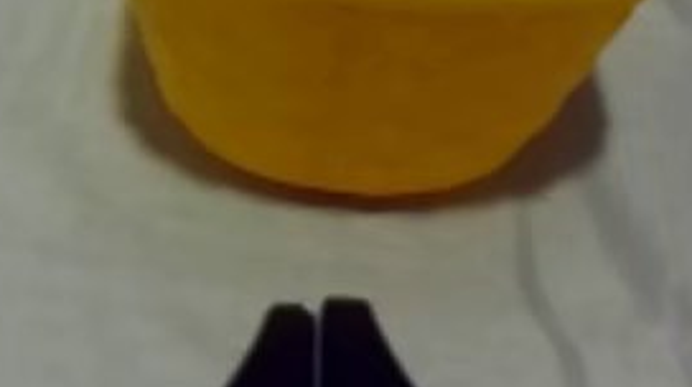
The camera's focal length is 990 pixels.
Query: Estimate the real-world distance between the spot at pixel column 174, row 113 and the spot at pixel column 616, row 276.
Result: 16.3 cm
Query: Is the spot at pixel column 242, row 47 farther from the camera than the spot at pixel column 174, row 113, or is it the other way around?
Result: The spot at pixel column 174, row 113
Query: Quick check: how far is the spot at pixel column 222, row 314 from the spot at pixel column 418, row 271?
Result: 6.7 cm
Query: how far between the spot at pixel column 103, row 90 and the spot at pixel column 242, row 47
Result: 9.9 cm
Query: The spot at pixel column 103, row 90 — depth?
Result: 35.8 cm
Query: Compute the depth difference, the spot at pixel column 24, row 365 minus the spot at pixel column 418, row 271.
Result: -4.4 cm
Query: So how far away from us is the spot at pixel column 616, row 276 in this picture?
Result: 33.6 cm
